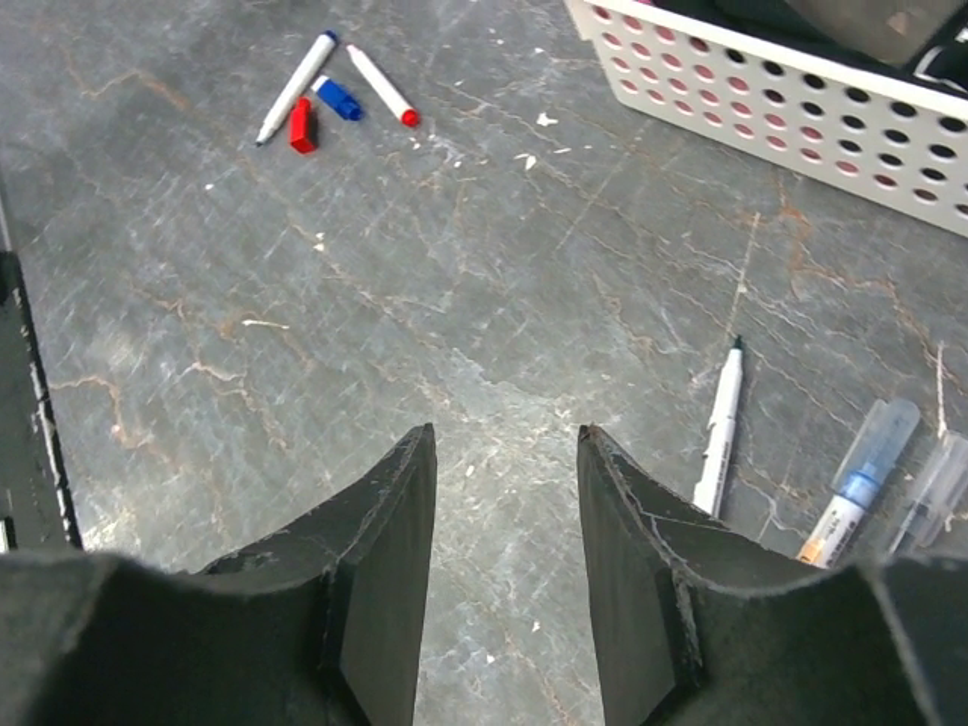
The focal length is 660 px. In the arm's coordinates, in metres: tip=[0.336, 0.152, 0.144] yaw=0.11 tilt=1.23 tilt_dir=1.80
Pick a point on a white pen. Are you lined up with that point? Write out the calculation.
White pen: pixel (327, 38)
Spot straight below the gripper: (615, 502)
Offset right in the image ≈ -0.165 m
Offset up in the image ≈ 0.293 m
Image right, in the arm's axes = (cos(yaw), sin(yaw)) = (cos(0.11), sin(0.11)) = (0.994, 0.110)
Image up, in the arm's axes = (-sin(yaw), cos(yaw)) = (-0.110, 0.994)
Move = offset right × image right + offset up × image up = -0.165 × (0.994, 0.110) + 0.293 × (-0.110, 0.994) = (-0.196, 0.273) m
New position = tip + move = (0.336, 0.152) + (-0.196, 0.273) = (0.140, 0.425) m
Distance to move = √((-0.196)² + 0.273²) = 0.336 m
Lined up (within 0.02 m)? 0.336 ≥ 0.02, so no
